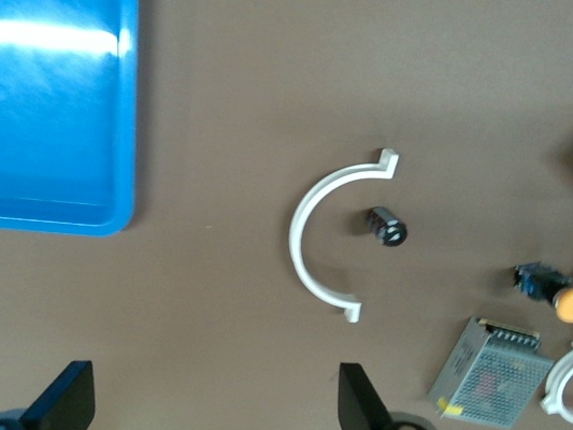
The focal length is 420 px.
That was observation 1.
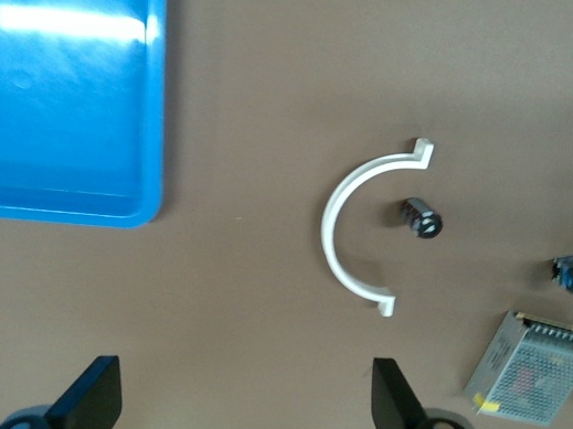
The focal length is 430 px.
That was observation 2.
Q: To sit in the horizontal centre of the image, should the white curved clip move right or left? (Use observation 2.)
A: left
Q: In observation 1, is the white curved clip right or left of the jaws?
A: right
